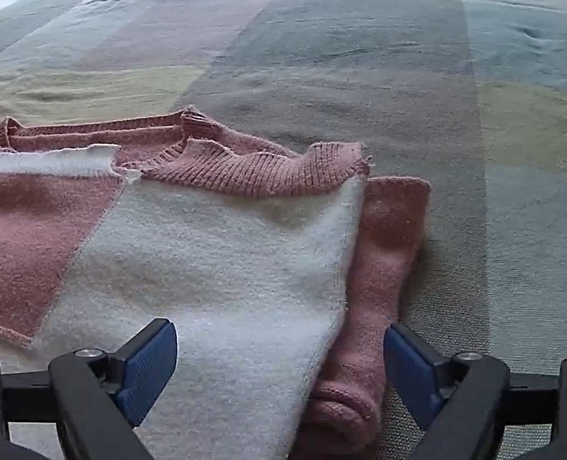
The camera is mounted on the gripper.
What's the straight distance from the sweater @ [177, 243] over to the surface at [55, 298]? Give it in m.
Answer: 0.068 meters
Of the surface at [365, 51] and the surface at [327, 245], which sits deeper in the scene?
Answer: the surface at [365, 51]
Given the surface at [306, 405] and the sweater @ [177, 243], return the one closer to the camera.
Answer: the surface at [306, 405]
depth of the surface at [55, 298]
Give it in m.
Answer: 0.227 meters
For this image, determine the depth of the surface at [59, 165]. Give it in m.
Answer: 0.310 meters
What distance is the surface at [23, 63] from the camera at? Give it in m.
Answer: 0.523 meters
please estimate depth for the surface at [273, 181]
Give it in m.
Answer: 0.274 meters
